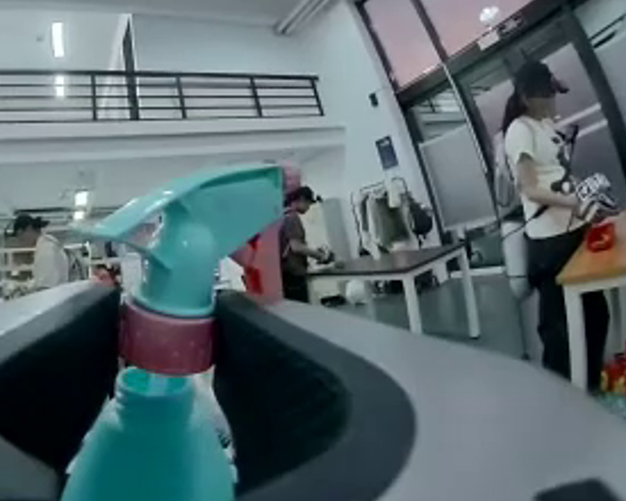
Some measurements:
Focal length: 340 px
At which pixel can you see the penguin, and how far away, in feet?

not found

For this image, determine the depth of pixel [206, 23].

13.5 feet

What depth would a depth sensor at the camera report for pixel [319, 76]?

16.5 feet

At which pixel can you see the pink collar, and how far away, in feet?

[162, 338], 0.3 feet

